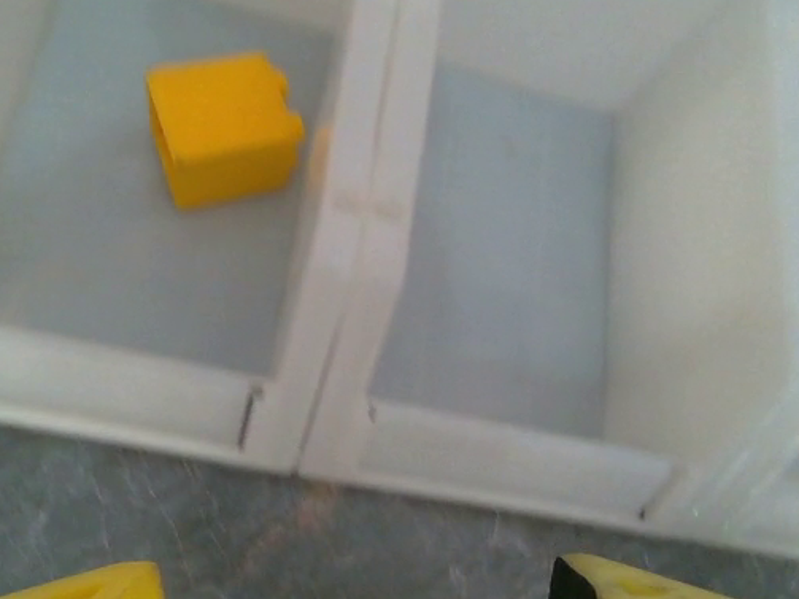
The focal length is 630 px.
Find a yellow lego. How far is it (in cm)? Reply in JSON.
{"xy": [227, 134], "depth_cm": 18.6}
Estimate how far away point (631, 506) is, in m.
0.18
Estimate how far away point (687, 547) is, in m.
0.22
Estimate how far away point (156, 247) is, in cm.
20.7
